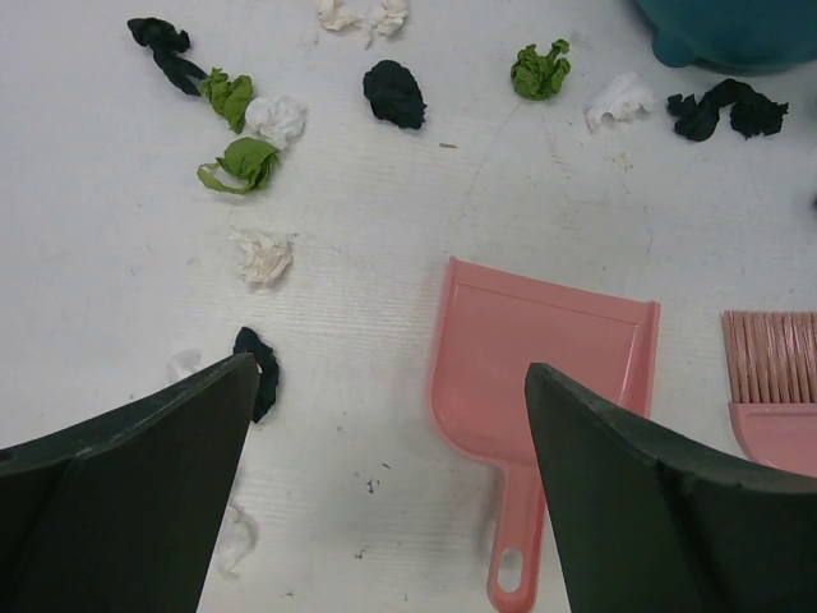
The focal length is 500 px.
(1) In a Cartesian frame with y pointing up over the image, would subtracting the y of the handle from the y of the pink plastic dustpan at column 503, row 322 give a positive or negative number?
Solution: Positive
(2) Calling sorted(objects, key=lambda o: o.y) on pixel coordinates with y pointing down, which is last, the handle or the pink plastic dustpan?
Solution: The handle
